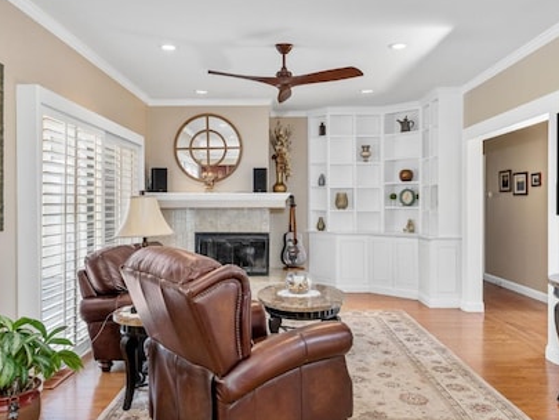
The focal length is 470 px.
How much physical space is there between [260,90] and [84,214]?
105 inches

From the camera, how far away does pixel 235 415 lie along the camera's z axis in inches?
81.5

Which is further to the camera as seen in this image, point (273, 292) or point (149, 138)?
point (149, 138)

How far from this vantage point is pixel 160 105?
639 cm

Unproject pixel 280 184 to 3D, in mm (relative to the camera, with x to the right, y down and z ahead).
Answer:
(17, -354, 6534)

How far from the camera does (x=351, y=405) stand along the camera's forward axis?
2.54 m

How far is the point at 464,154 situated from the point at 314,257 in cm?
267

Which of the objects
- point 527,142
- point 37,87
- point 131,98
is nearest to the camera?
point 37,87

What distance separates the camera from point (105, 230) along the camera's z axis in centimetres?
478

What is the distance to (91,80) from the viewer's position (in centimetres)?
444

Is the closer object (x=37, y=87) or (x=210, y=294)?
(x=210, y=294)

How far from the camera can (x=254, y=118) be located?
636 cm

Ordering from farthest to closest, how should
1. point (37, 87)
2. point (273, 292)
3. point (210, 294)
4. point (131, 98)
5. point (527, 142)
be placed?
1. point (527, 142)
2. point (131, 98)
3. point (273, 292)
4. point (37, 87)
5. point (210, 294)

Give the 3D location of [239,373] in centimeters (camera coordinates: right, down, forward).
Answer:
(-18, 71, 206)

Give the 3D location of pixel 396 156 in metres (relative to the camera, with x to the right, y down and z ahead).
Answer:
(1.73, -0.78, 6.97)

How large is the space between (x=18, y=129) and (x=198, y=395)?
2219mm

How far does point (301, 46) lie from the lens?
4.23m

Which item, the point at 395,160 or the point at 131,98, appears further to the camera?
the point at 395,160

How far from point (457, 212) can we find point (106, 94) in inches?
172

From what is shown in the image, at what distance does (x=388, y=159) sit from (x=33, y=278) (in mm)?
5161

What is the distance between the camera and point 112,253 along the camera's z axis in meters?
3.75

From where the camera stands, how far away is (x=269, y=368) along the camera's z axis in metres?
2.14

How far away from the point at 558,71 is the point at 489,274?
480 cm
